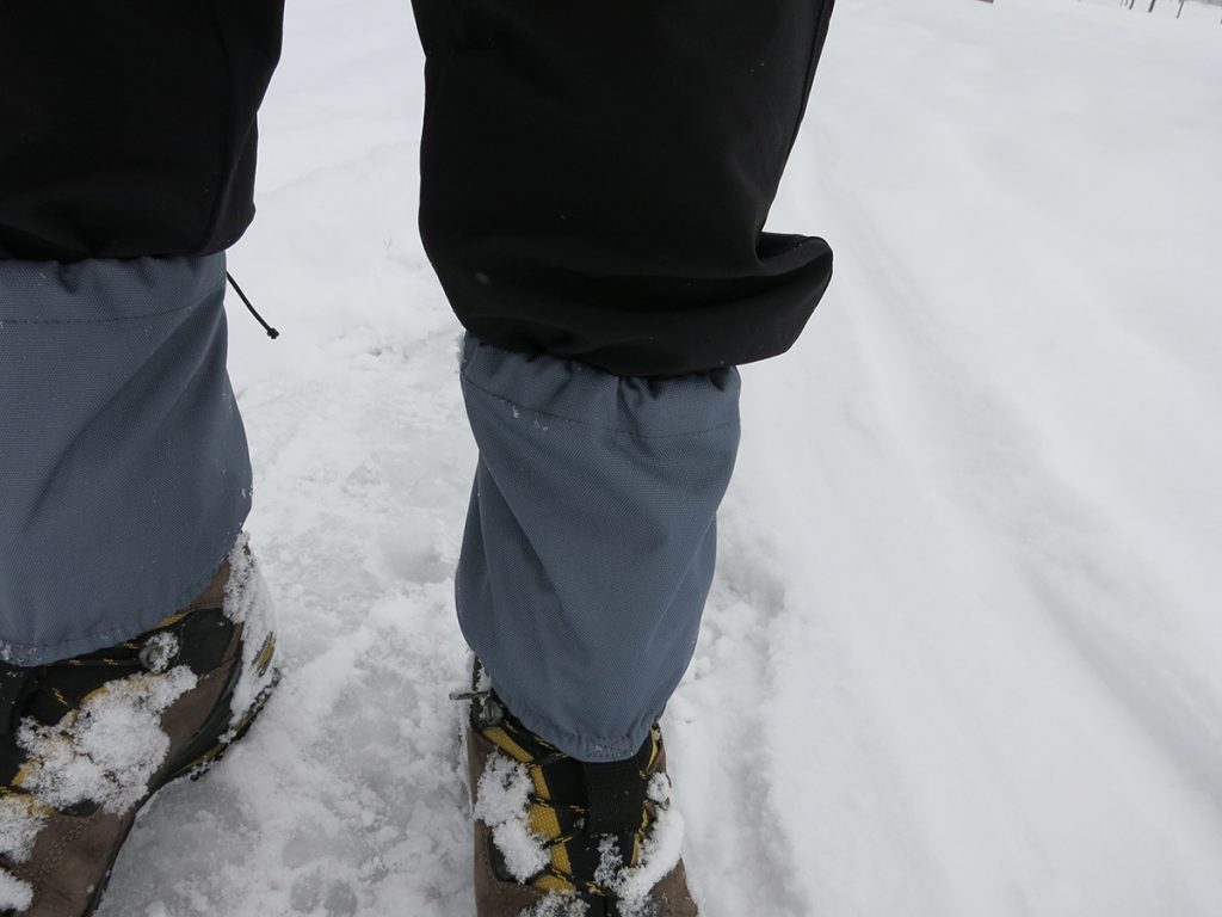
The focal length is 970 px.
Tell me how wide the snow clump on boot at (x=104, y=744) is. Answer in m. 0.06 metres
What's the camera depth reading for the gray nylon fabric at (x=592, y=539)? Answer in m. 0.46 metres
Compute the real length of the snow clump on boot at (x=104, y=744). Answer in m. 0.11 metres
